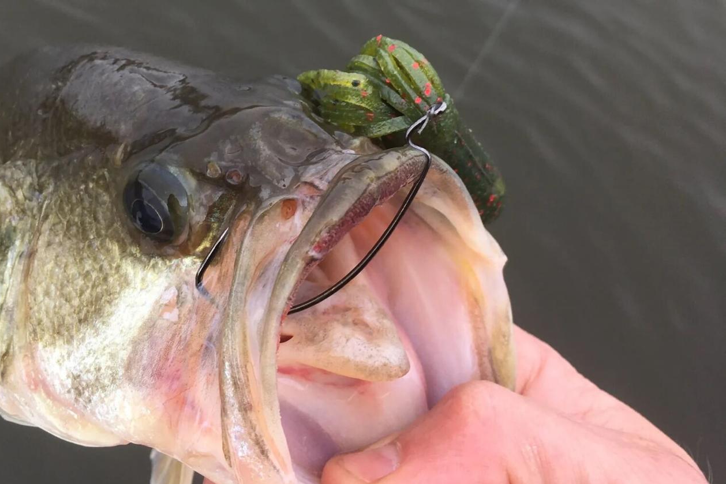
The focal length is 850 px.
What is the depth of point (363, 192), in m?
0.144
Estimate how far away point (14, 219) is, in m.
0.208
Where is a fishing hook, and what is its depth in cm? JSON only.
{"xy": [383, 237], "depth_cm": 16.3}
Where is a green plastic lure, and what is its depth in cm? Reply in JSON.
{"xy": [400, 105], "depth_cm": 18.8}
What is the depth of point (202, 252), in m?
0.164
